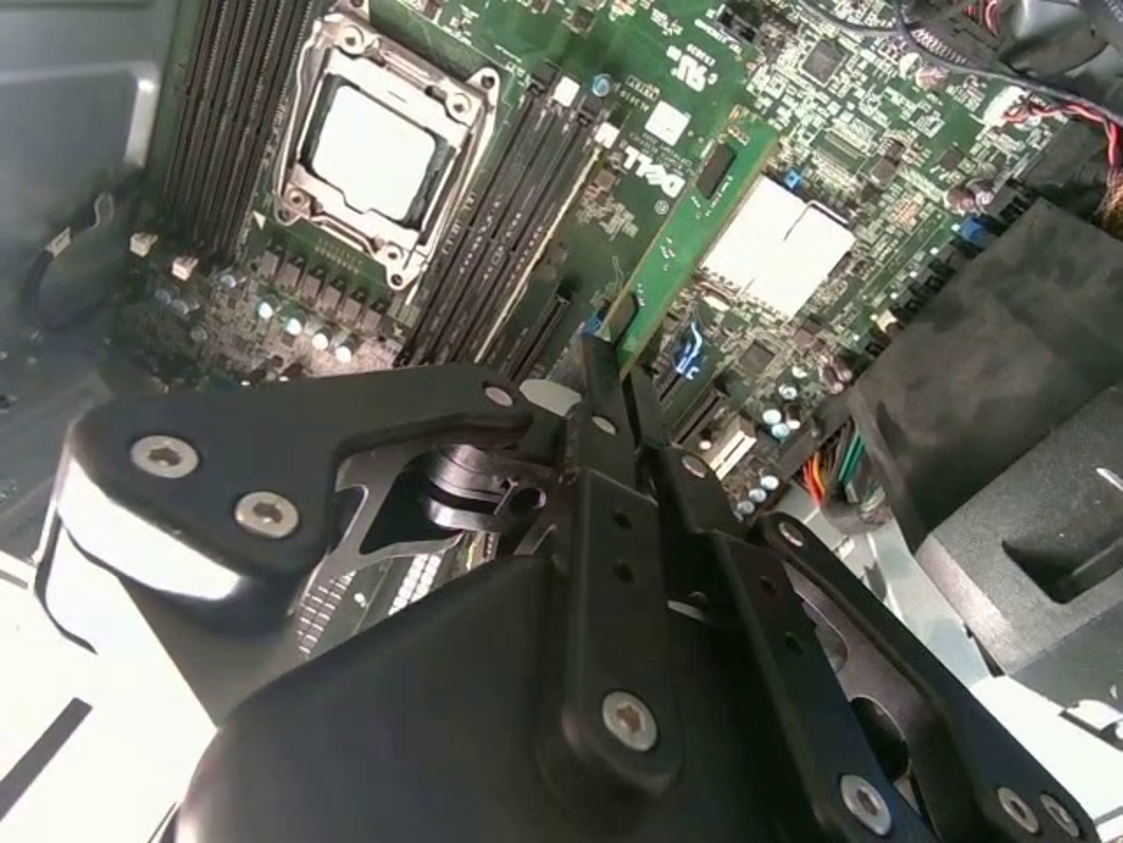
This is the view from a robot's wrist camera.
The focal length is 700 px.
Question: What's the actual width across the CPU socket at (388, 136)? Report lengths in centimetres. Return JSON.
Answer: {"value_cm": 7.7}

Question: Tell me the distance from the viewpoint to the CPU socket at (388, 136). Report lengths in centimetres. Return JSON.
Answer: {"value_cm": 27.5}

